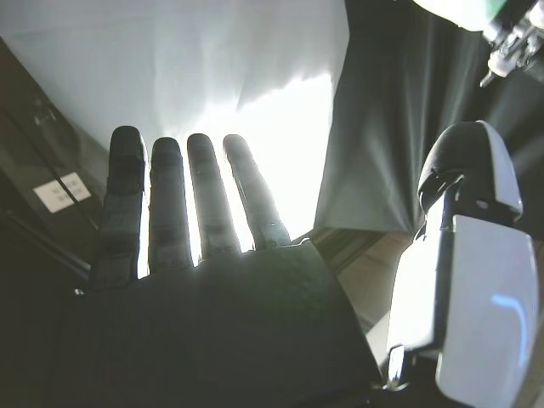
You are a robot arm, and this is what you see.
<question>Does the spot at pixel column 294, row 156 appear closer to the camera than the spot at pixel column 38, row 84 in this picture?</question>
<answer>no</answer>
<question>Give me the range from the camera to the spot at pixel column 467, row 107.</question>
<answer>0.533m</answer>
<question>Which of the spot at pixel column 55, row 85 and the spot at pixel column 393, row 206 is at the front, depth-wise?</question>
<answer>the spot at pixel column 55, row 85</answer>
<question>Roughly how much farther back than the spot at pixel column 241, row 99 is the spot at pixel column 352, row 172?</question>
<answer>0.285m</answer>
<question>Work out how far the spot at pixel column 393, row 206 is from the spot at pixel column 467, row 107.</question>
<answer>0.291m</answer>
<question>What is the Euclidean distance between the spot at pixel column 38, row 84 and the spot at pixel column 294, row 156?</question>
<answer>0.431m</answer>
